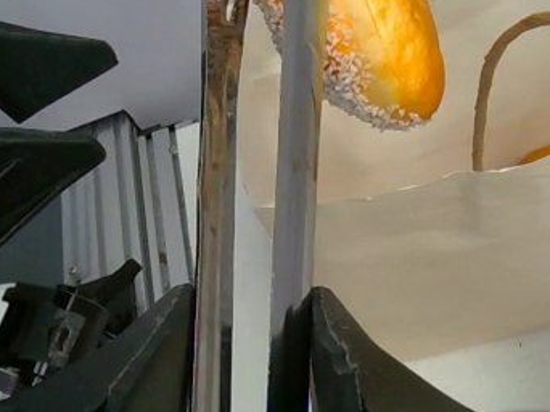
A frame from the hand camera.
Compute the depth of point column 169, row 295 in camera coordinates. -> About 13.7 centimeters.
Find the depth of point column 123, row 284. -> About 59.0 centimeters.
If you stretched a string from point column 169, row 295 straight to point column 123, row 284, how long would it be? -> About 47.2 centimeters.
Which is farther out, point column 502, row 82 or point column 330, row 70? -> Point column 502, row 82.
What's the camera's distance to point column 150, row 267? -> About 65.7 centimeters.
What is the depth value of point column 4, row 47? -> About 33.9 centimeters.
the depth at point column 389, row 108? -> About 19.1 centimeters.
